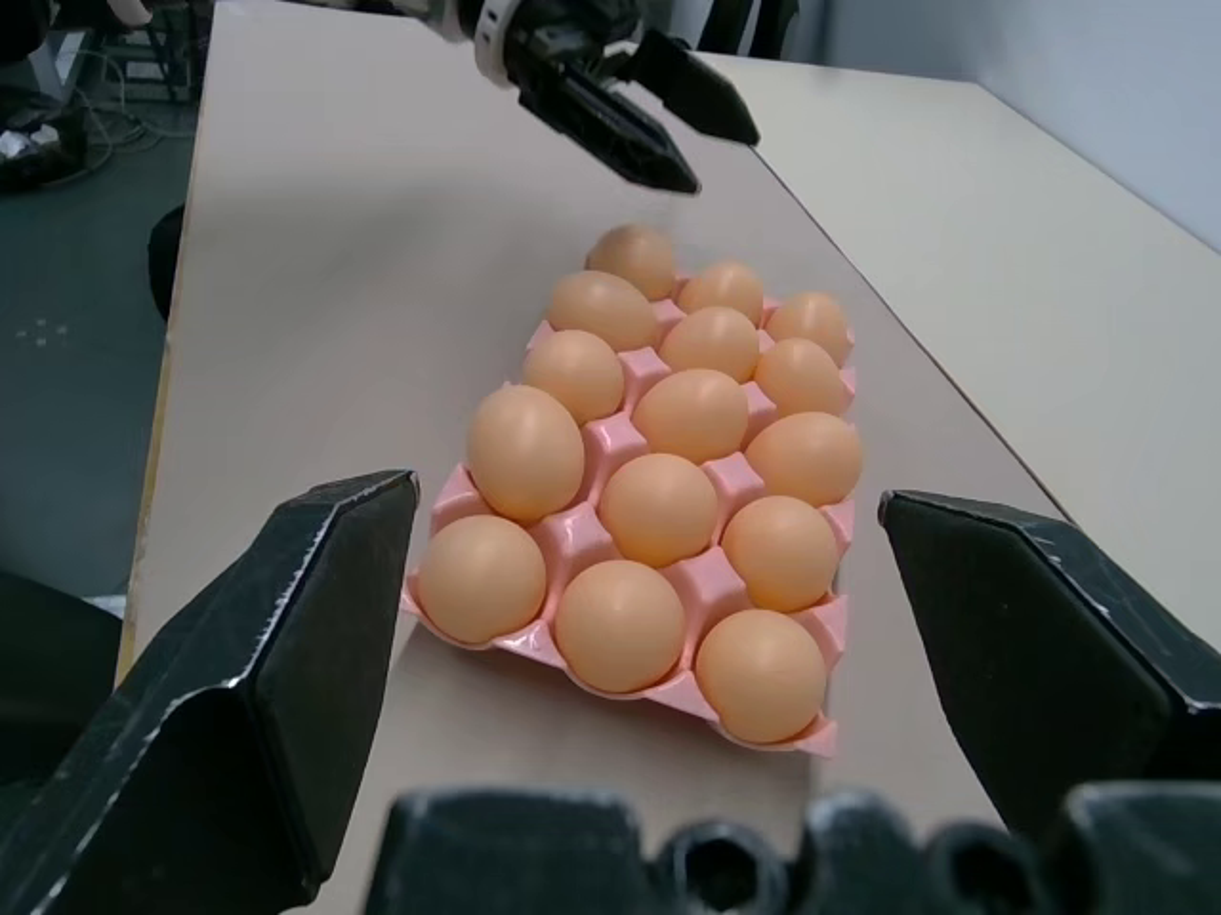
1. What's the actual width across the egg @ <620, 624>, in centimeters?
roughly 3.9 cm
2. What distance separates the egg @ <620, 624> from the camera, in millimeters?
roughly 217 mm
